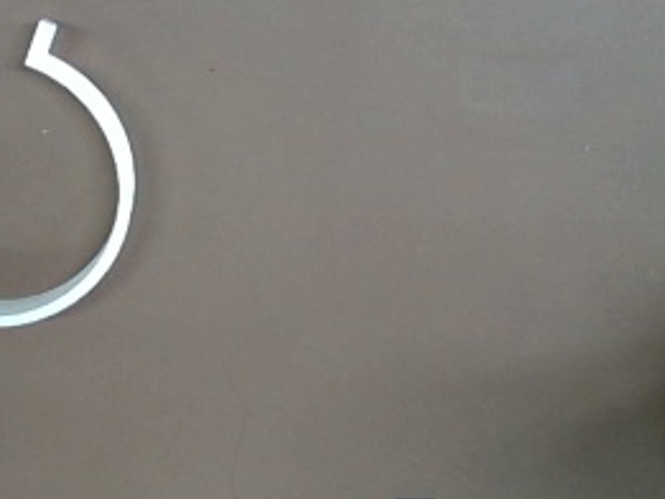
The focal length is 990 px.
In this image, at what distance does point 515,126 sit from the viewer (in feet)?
1.89

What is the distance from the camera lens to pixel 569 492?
650 millimetres

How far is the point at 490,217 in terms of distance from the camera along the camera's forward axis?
0.59m

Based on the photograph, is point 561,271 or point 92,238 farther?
point 561,271

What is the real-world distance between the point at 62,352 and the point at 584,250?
31.0 cm

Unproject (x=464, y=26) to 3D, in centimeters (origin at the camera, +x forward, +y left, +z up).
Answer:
(55.6, -7.2, 12.4)

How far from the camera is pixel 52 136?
1.758 ft

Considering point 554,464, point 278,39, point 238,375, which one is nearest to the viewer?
point 278,39

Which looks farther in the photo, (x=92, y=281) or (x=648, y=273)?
(x=648, y=273)

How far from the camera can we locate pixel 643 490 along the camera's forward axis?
0.66 m

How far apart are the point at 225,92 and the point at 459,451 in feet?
0.86

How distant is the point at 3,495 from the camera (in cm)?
59.3

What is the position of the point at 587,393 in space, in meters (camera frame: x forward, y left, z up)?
(0.632, -0.149, -0.084)

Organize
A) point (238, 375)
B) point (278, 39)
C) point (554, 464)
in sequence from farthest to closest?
1. point (554, 464)
2. point (238, 375)
3. point (278, 39)

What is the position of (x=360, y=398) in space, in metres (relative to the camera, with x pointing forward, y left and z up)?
(0.610, -0.014, -0.088)

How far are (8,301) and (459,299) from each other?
263 mm

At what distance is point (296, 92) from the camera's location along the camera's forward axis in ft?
1.81

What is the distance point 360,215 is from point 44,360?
20.3 centimetres

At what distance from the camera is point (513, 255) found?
1.967 feet

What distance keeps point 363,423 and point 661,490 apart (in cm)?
19.0

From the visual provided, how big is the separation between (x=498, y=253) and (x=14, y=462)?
313mm

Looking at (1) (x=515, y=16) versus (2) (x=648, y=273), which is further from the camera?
(2) (x=648, y=273)

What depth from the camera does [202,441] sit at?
603 mm
